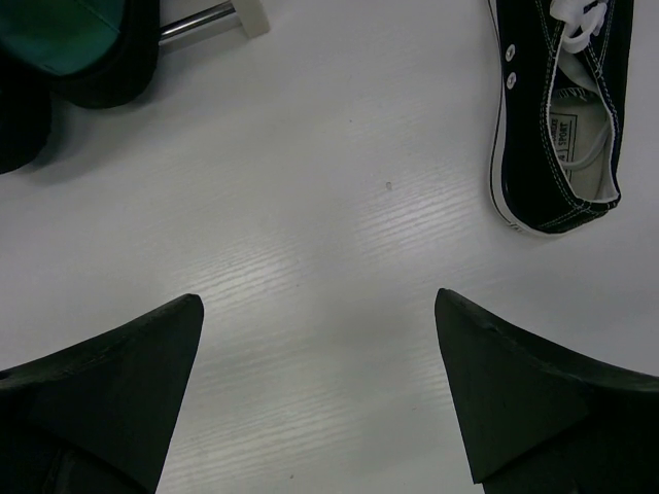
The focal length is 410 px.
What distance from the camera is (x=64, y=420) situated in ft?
0.24

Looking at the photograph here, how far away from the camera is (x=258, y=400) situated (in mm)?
269

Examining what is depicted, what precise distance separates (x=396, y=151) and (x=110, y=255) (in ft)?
0.70

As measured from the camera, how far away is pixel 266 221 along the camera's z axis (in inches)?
10.93

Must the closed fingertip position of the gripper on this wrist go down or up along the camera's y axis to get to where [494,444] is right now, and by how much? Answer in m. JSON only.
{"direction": "down", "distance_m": 0.027}

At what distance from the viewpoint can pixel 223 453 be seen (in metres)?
0.27

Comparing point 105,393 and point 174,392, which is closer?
point 105,393

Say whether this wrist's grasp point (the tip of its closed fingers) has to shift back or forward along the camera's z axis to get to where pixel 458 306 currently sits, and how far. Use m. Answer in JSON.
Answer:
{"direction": "back", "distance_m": 0.025}

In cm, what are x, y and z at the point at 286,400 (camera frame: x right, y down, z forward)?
(-3.0, 9.9, 26.7)

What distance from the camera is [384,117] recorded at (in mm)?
276

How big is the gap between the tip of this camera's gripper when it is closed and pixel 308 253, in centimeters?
12.6

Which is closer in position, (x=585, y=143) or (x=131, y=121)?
(x=585, y=143)

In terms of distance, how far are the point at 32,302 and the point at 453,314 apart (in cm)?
30.1

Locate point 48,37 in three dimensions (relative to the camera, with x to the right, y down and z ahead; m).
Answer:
(-0.147, -0.110, 0.209)

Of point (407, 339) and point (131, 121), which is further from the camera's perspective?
point (131, 121)

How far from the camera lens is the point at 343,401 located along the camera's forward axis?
0.866ft

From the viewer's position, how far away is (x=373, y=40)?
280 mm

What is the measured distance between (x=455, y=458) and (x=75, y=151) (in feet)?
1.10

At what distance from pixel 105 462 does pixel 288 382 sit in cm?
18.8

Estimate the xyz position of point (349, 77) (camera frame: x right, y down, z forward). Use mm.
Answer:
(12, -119, 280)

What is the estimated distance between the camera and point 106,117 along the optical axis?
0.29 m

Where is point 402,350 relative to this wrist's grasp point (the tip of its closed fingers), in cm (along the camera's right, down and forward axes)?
(5.1, 4.6, 11.4)

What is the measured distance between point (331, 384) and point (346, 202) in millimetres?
121

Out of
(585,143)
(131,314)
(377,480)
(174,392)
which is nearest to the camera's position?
(174,392)

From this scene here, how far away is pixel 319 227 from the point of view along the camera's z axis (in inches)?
10.78

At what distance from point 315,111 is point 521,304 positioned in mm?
187

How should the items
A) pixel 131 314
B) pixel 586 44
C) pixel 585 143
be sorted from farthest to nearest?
pixel 131 314, pixel 585 143, pixel 586 44
